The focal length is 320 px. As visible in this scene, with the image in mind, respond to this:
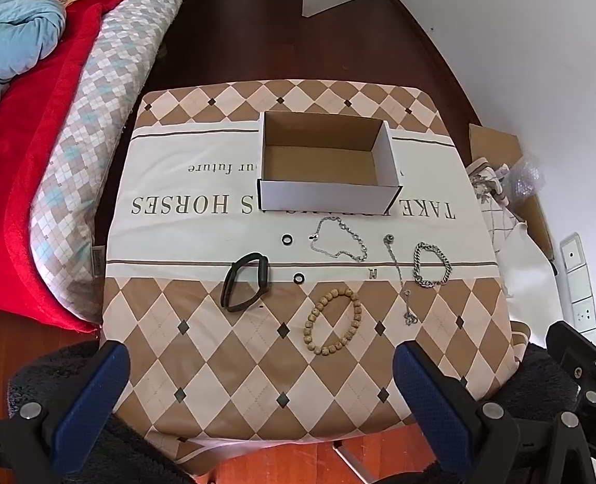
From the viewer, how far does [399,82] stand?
4.212ft

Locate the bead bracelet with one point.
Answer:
(333,323)

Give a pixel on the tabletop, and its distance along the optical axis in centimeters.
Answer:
(206, 364), 34.4 centimeters

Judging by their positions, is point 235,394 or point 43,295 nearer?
point 235,394

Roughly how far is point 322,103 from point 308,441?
1.718 feet

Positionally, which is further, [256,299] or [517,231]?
[517,231]

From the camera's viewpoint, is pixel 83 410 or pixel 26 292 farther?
pixel 26 292

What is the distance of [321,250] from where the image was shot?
414 millimetres

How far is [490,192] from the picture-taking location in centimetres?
82.6

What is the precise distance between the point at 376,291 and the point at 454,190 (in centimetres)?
23.3

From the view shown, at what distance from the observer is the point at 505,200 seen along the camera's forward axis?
81.6cm

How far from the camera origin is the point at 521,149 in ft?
2.898

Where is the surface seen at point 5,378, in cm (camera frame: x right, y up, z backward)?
(-93.4, -44.8, -63.3)

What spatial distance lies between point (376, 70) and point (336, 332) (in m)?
1.332

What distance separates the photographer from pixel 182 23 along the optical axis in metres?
1.401

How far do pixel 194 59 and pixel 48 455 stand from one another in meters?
1.550

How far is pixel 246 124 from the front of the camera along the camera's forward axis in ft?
1.625

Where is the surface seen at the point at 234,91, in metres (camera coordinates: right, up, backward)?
(-0.110, 0.275, -0.527)

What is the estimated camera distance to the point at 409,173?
0.483 metres
